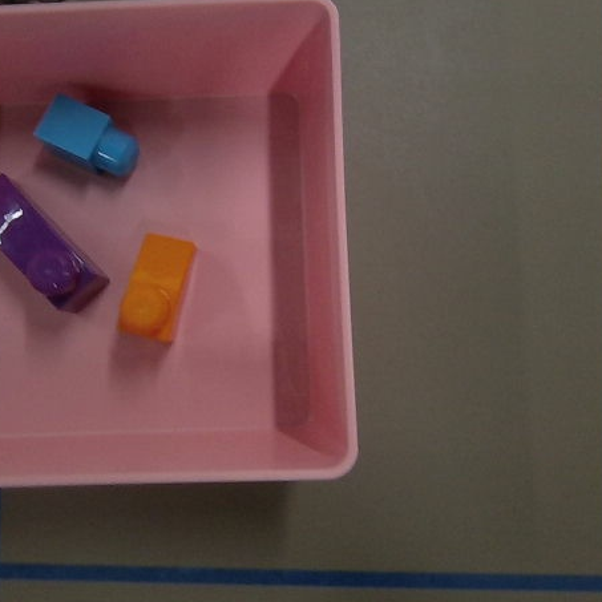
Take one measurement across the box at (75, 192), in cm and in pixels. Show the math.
Physical span ~ 23.9 cm
Endpoints: (70, 5), (83, 483)
Span in pixels = sqrt((83 - 70)**2 + (483 - 5)**2) = 478 px
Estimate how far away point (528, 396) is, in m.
0.387
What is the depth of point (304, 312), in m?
0.394
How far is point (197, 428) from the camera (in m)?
0.390
